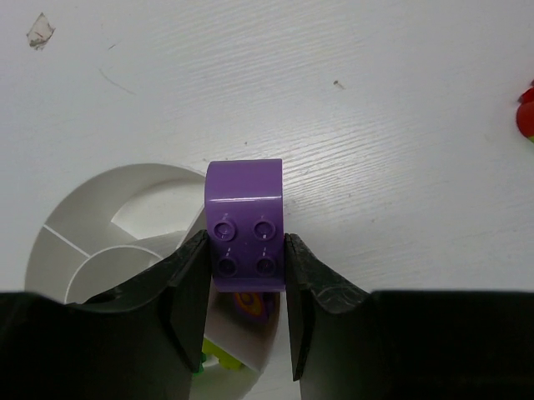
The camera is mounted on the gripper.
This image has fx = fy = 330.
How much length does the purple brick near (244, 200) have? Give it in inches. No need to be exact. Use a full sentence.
Tip to tip, the purple brick near (244, 200) measures about 2 inches.
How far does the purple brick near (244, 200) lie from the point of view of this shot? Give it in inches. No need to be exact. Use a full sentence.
The image puts the purple brick near (244, 200) at a depth of 5 inches.
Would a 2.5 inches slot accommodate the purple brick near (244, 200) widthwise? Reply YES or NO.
YES
